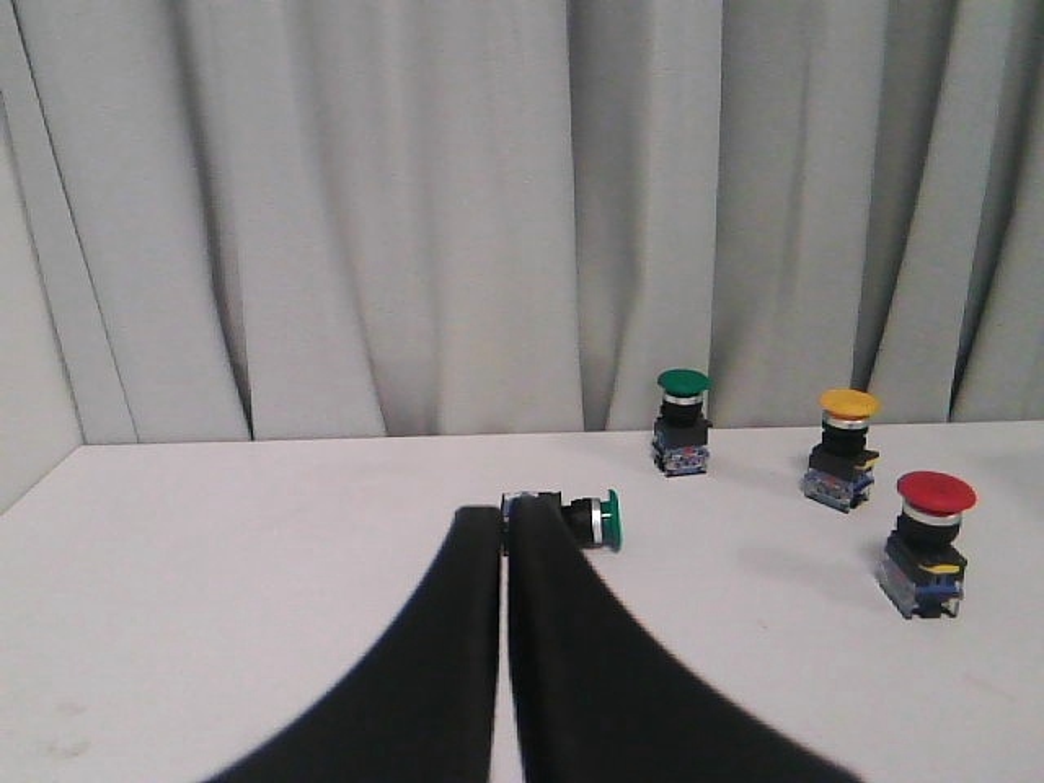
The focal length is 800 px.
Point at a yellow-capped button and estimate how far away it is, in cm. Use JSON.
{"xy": [845, 403], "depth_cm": 54.3}
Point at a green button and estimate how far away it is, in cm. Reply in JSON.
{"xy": [679, 382], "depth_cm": 59.6}
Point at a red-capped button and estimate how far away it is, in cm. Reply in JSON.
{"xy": [937, 493], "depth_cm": 43.1}
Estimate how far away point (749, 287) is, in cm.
64.9
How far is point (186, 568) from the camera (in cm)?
53.1
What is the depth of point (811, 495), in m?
0.575
